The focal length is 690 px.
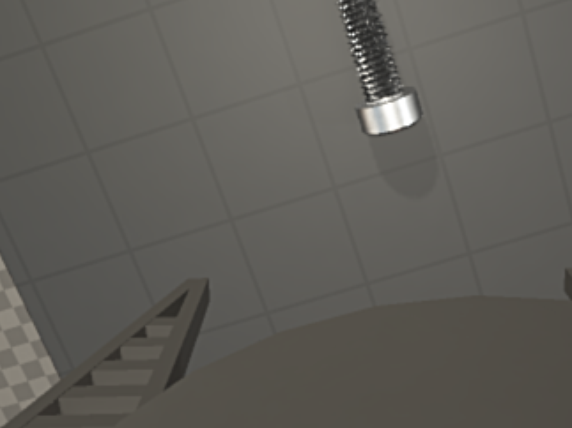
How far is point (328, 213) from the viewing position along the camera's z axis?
0.29 metres

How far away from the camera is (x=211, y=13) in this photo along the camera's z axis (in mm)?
268

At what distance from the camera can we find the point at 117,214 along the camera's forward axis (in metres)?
0.30

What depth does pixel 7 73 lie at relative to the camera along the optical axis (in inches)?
11.10

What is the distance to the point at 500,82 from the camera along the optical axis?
27.0 centimetres

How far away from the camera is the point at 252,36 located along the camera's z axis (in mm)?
270

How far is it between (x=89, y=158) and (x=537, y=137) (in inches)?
7.30

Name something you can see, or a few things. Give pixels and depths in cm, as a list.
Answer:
- bolt [374,64]: 25.4 cm

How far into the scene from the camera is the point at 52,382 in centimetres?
133.6

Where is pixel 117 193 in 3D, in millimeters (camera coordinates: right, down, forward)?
(-70, -9, 297)

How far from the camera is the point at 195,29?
0.889ft

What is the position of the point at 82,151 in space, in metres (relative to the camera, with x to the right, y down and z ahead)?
(-0.084, -0.027, 0.291)
